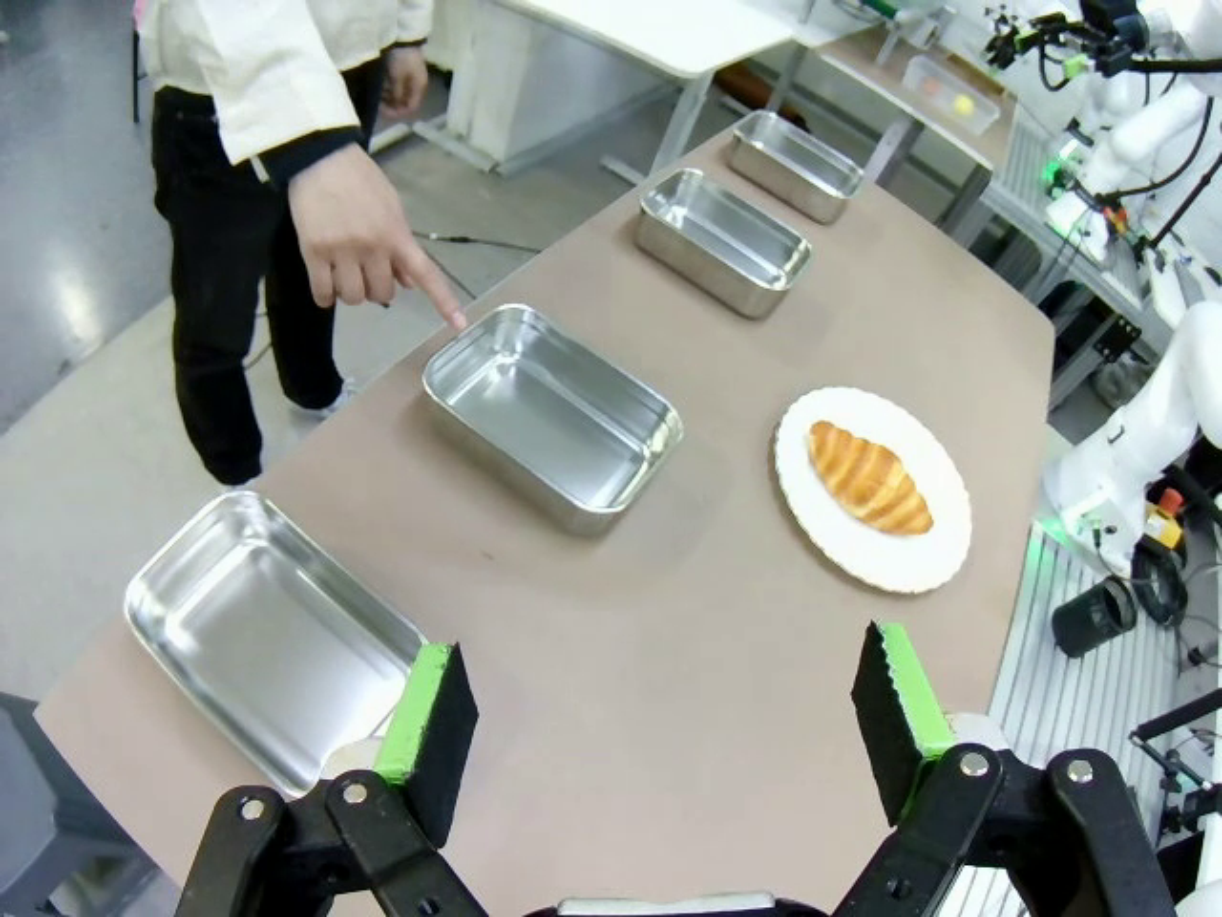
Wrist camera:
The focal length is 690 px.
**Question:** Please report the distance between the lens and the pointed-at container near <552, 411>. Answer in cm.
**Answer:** about 57.7 centimeters

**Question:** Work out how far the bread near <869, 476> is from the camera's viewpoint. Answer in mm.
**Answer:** about 595 millimeters

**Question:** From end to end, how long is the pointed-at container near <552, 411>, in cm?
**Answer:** about 18.8 centimeters

